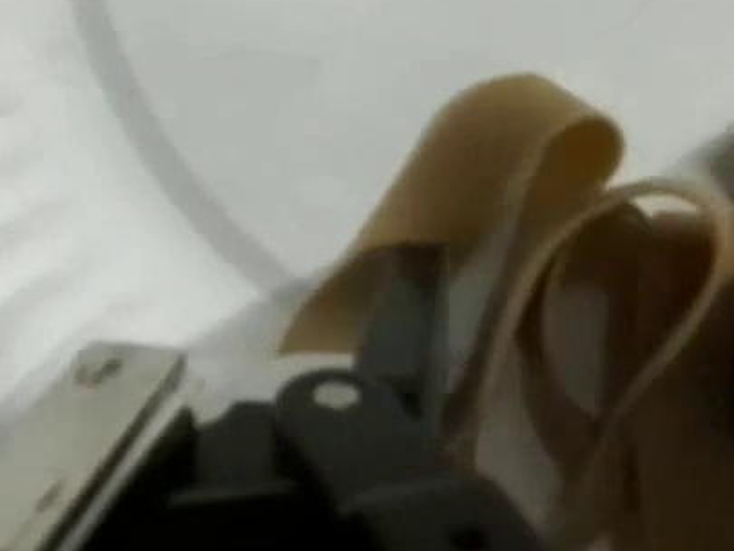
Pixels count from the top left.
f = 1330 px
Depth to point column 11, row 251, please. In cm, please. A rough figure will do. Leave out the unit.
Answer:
16
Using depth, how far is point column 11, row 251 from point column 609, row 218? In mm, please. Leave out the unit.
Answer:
72
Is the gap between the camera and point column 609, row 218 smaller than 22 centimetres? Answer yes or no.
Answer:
yes
